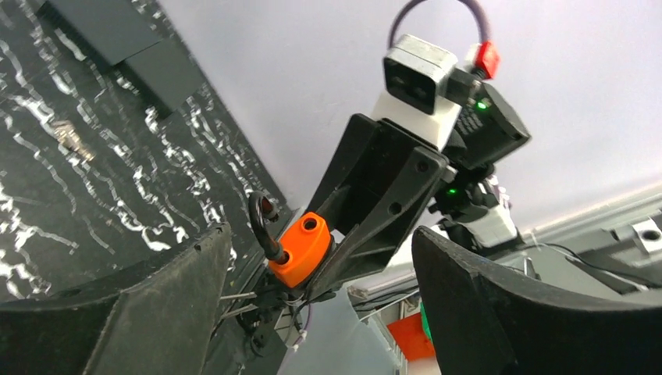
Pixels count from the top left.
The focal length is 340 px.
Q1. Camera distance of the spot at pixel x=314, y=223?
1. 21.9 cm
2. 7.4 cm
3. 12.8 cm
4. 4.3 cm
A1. 1. 21.9 cm

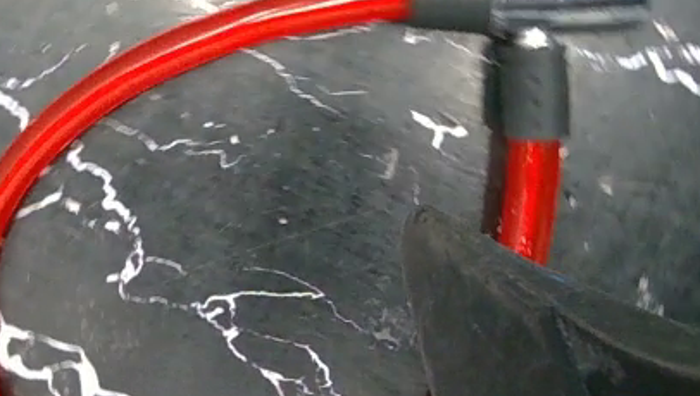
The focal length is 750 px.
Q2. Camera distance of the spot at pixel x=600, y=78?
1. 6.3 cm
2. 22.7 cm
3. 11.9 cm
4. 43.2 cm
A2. 2. 22.7 cm

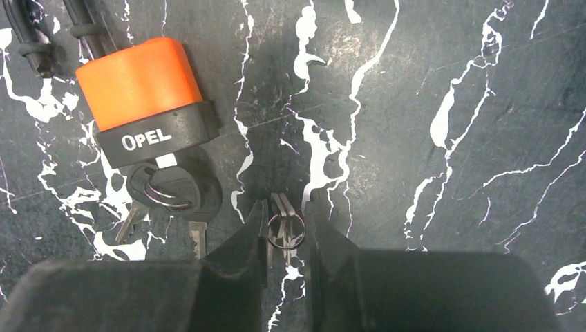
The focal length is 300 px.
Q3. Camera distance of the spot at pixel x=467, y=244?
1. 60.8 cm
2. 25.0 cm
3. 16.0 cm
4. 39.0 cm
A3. 3. 16.0 cm

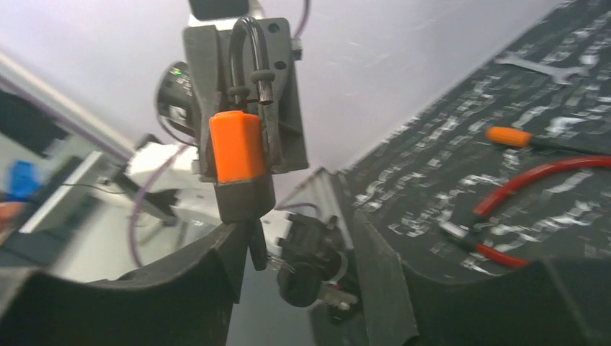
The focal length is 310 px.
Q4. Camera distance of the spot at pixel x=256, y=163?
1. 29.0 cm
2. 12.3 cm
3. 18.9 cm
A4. 2. 12.3 cm

